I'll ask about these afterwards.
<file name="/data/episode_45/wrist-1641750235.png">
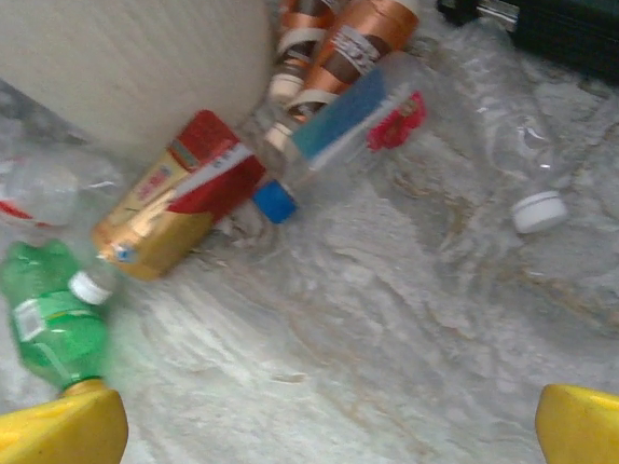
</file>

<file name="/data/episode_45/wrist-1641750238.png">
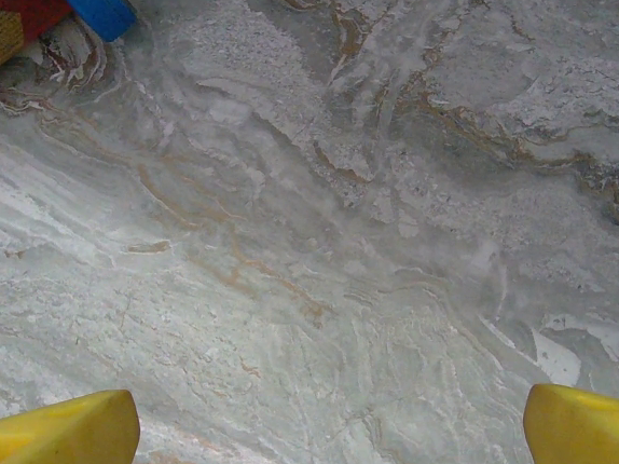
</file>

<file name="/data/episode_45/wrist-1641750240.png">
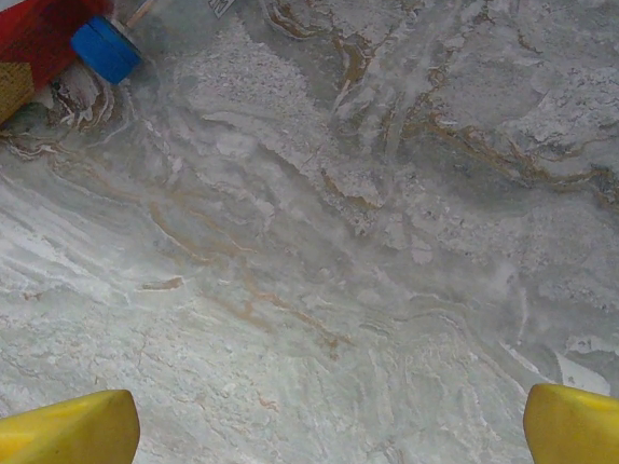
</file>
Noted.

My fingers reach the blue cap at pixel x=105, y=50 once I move 4.7 inches left, 2.9 inches up and 7.0 inches forward.
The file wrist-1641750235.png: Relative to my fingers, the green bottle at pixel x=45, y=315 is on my left.
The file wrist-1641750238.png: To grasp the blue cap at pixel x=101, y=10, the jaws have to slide left.
